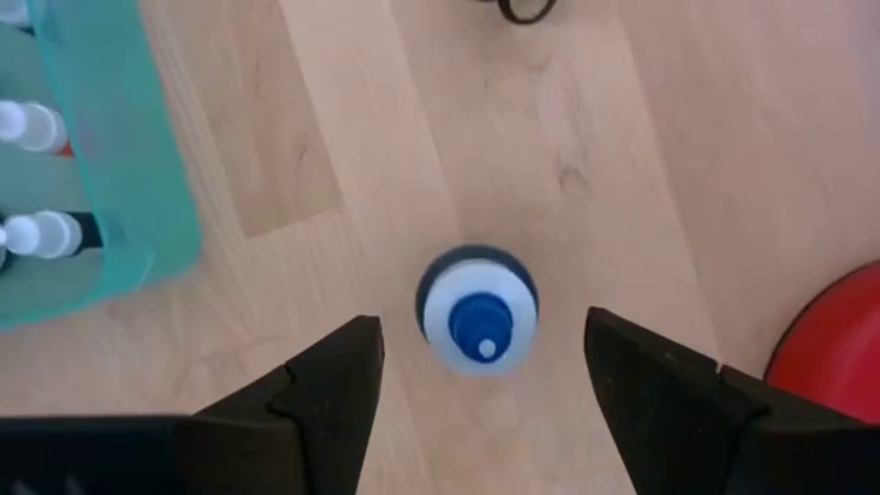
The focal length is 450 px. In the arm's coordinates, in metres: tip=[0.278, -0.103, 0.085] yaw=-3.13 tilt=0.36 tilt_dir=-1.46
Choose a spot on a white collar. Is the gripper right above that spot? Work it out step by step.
White collar: at (440, 318)
Going straight down, the gripper lands at: (486, 325)
Gap right in the picture ≈ -0.011 m
Gap up in the picture ≈ 0.003 m
Picture right, in the arm's axes = (cos(yaw), sin(yaw)) = (cos(-3.13), sin(-3.13)) = (-1.000, -0.012)
Picture up, in the arm's axes = (-sin(yaw), cos(yaw)) = (0.012, -1.000)
Move = gap right × picture right + gap up × picture up = -0.011 × (-1.000, -0.012) + 0.003 × (0.012, -1.000) = (0.011, -0.003) m
Target = tip + move = (0.278, -0.103) + (0.011, -0.003) = (0.289, -0.106) m
Distance to move = √(0.011² + (-0.003)²) = 0.011 m
Lined up (within 0.02 m)? 0.011 < 0.02, so yes
